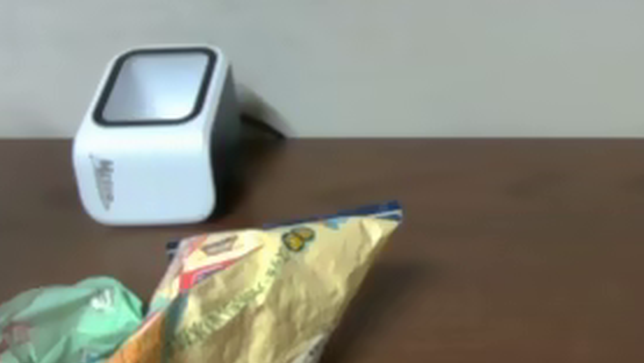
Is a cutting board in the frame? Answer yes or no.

No.

Give me the depth of the surface at (x=326, y=5). Measure in inches.

Estimated at 23.5 inches.

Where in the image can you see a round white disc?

I can't find the round white disc in this picture.

